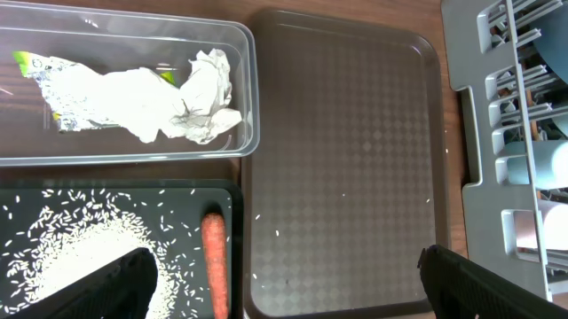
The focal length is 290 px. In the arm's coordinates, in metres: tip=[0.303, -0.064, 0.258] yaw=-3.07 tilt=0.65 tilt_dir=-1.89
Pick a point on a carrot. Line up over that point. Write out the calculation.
Carrot: at (214, 222)
Going straight down, the gripper lands at: (223, 216)
Gap right in the image ≈ -0.011 m
Gap up in the image ≈ -0.005 m
Image right, in the arm's axes = (cos(yaw), sin(yaw)) = (cos(-3.07), sin(-3.07)) = (-0.997, -0.072)
Image up, in the arm's axes = (-sin(yaw), cos(yaw)) = (0.072, -0.997)
Move = gap right * image right + gap up * image up = -0.011 * (-0.997, -0.072) + (-0.005) * (0.072, -0.997) = (0.011, 0.006) m
Target = tip + move = (0.303, -0.064) + (0.011, 0.006) = (0.314, -0.058) m
Distance to move = sqrt(0.011^2 + 0.006^2) = 0.013 m
Lined up already (within 0.02 m)? 0.013 < 0.02, so yes
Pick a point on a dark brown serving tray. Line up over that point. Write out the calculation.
Dark brown serving tray: at (343, 173)
Going straight down, the gripper lands at: (223, 216)
Gap right in the image ≈ 0.162 m
Gap up in the image ≈ 0.058 m
Image right, in the arm's axes = (cos(yaw), sin(yaw)) = (cos(-3.07), sin(-3.07)) = (-0.997, -0.072)
Image up, in the arm's axes = (-sin(yaw), cos(yaw)) = (0.072, -0.997)
Move = gap right * image right + gap up * image up = 0.162 * (-0.997, -0.072) + 0.058 * (0.072, -0.997) = (-0.157, -0.069) m
Target = tip + move = (0.303, -0.064) + (-0.157, -0.069) = (0.146, -0.133) m
Distance to move = sqrt((-0.157)^2 + (-0.069)^2) = 0.171 m
Lined up already (within 0.02 m)? 0.171 >= 0.02, so no
